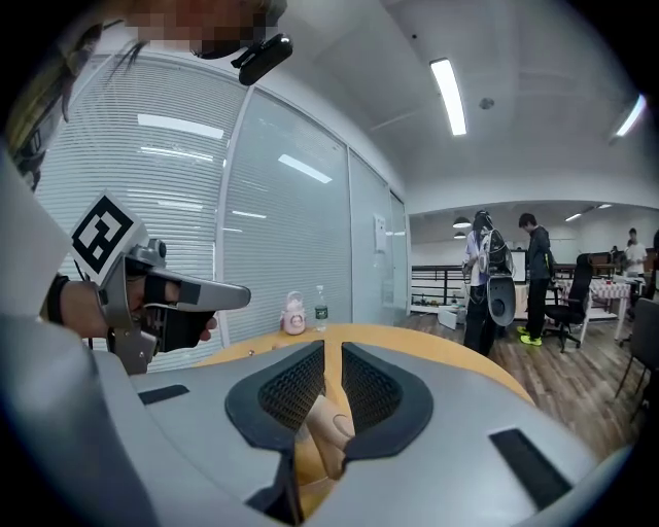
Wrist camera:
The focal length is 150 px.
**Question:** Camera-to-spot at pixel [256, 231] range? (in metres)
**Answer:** Somewhere near 0.8 meters.

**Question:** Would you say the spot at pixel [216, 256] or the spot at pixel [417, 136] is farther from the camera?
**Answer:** The spot at pixel [417, 136] lies farther out.

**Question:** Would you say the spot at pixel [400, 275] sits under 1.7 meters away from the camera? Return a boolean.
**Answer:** false

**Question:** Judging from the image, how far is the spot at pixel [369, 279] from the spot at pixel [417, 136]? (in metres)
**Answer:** Roughly 2.9 meters.

